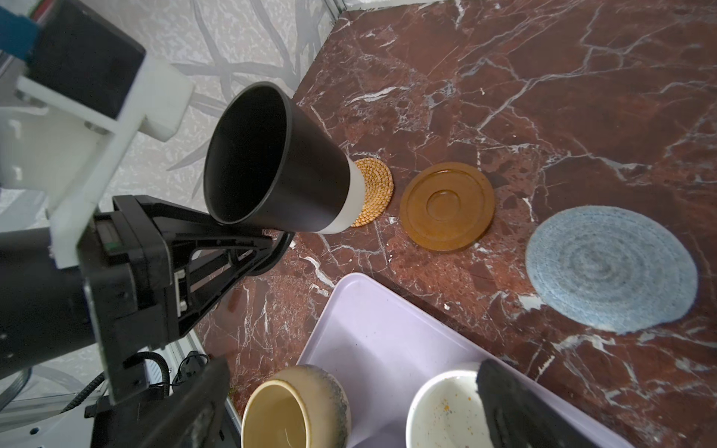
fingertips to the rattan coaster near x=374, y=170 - 31.9 centimetres
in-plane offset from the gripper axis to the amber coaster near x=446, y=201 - Right: 12.4 centimetres / down: 2.8 centimetres
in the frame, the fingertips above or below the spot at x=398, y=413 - Above
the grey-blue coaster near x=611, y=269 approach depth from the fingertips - 11.6 centimetres
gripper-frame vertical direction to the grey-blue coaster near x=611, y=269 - Down
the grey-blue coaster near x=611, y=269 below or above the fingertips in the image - Above
